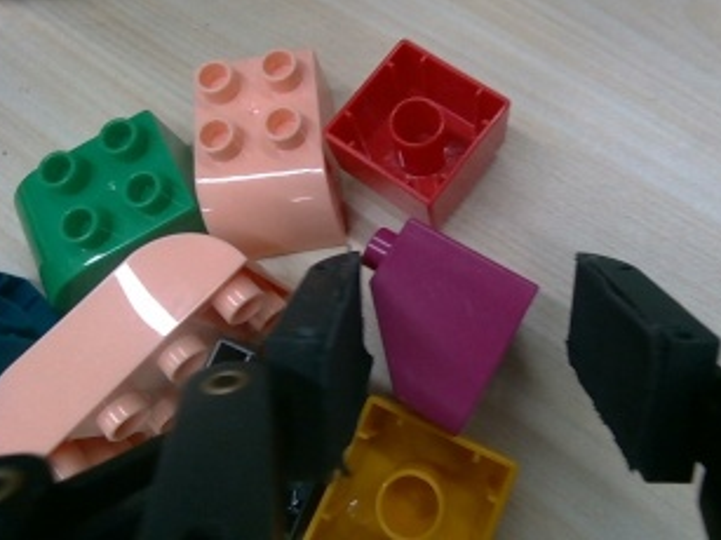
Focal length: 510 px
Which is horizontally closer to the image's right edge, the red block at (419, 125) or the pink block at (268, 181)? The red block.
Which side of the red block at (419, 125), left or right in the camera view, faces away from the pink block at (268, 181)? Right.
